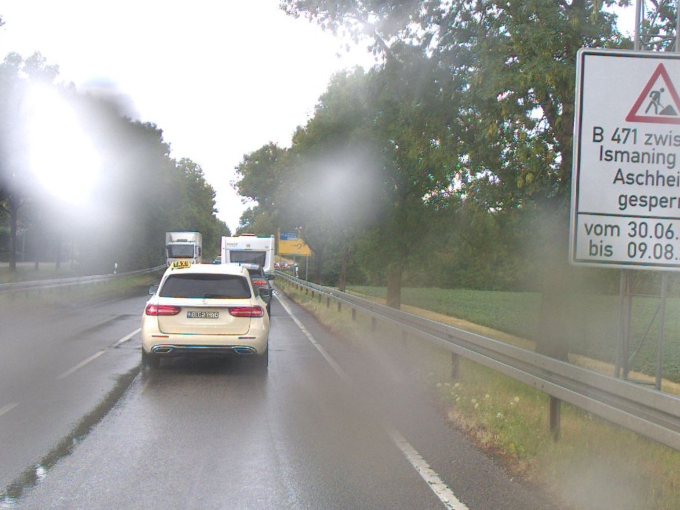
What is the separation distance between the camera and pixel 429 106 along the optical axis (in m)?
18.9

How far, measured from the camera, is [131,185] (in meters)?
63.6

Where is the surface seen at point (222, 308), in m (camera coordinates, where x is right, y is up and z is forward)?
(-1.59, -0.69, 12.59)

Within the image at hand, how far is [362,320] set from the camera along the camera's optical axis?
75.1 ft

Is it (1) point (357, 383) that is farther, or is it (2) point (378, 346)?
(2) point (378, 346)

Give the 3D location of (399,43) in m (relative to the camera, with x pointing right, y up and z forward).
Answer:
(1.03, 3.48, 16.29)

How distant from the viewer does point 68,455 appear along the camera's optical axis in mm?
7190

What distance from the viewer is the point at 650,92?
11.5 m

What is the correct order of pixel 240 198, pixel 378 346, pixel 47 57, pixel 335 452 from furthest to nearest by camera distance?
1. pixel 240 198
2. pixel 47 57
3. pixel 378 346
4. pixel 335 452

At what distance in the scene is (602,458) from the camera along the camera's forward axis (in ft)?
23.2

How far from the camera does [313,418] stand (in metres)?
9.27

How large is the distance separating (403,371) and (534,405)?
8.06ft

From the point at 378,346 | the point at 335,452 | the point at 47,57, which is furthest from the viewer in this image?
the point at 47,57

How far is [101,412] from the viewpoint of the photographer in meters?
9.20

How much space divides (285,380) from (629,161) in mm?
5046

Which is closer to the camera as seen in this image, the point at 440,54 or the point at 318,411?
the point at 318,411

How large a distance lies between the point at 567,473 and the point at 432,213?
88.8 ft

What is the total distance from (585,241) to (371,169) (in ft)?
72.0

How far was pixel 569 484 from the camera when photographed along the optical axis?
641cm

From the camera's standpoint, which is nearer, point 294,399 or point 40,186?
point 294,399

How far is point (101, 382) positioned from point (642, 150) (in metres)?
7.02

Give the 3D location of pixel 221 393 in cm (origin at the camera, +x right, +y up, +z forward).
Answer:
(-139, -154, 1086)

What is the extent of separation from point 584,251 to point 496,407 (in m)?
2.80
